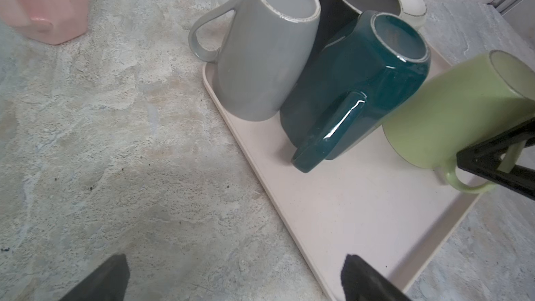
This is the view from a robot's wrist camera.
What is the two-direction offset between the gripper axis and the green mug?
0.214 metres right; 0.033 metres up
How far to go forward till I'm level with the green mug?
0.120 metres
